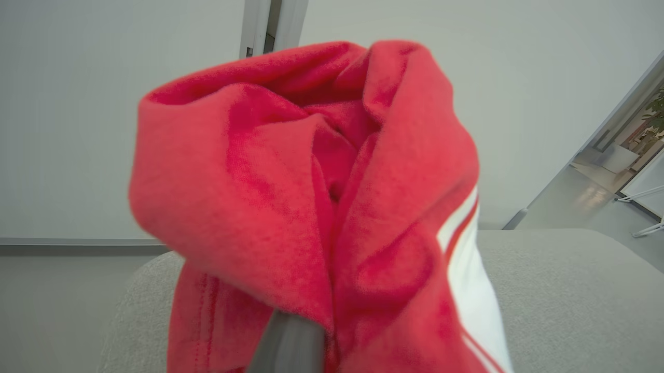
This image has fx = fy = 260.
farther from camera (point 84,27 vs point 487,35) = point 487,35
point 134,259 observed depth (centimeters) = 56.7
point 606,174 camera range (centimeters) = 290.2
spatial distance point 487,35 to point 586,221 (centimeters) = 221.1
point 508,218 / point 604,161 distance (centimeters) = 341.2
closer: point 508,218 or point 586,221 = point 508,218
point 604,161 distance to camera (centimeters) = 299.2
d(point 606,174, point 134,259) (centimeters) = 441.1
